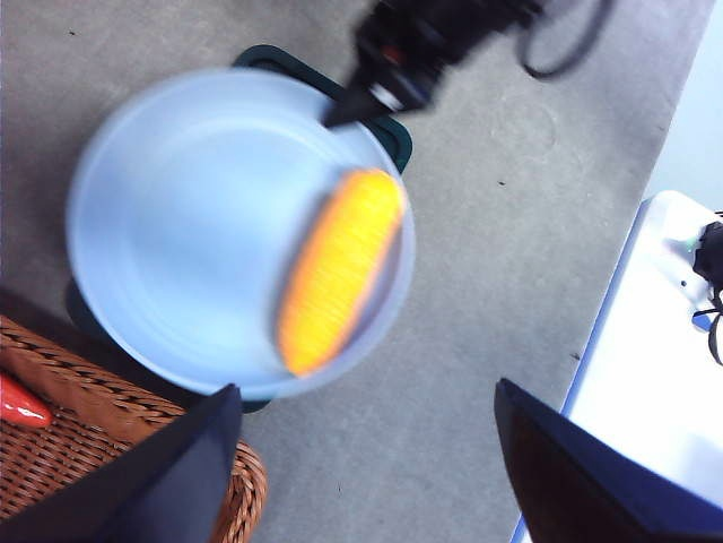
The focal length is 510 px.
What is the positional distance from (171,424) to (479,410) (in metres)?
0.348

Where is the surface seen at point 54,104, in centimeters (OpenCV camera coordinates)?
(-24.4, -13.0, 39.9)

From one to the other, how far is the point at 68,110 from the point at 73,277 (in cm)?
13.4

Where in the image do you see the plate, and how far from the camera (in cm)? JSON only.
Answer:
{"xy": [193, 215], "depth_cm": 36.6}

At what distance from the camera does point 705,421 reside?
17.60 inches

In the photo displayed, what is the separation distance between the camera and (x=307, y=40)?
0.451m

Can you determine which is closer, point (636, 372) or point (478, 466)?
point (478, 466)

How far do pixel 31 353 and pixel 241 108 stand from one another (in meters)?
0.216

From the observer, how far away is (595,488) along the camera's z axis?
0.252 ft

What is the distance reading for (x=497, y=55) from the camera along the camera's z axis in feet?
1.601

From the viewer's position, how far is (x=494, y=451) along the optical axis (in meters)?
0.409

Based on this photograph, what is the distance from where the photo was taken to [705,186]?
50.3 centimetres

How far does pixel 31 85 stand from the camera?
15.71 inches

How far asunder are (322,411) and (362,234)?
5.44 inches

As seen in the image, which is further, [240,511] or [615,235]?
[615,235]

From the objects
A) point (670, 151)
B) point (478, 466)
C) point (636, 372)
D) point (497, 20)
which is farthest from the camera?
point (670, 151)

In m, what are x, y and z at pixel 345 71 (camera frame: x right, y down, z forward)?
(-0.022, -0.176, 0.452)

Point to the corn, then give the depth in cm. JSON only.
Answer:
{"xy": [339, 273], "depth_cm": 35.4}

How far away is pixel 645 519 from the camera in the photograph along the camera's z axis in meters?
0.068
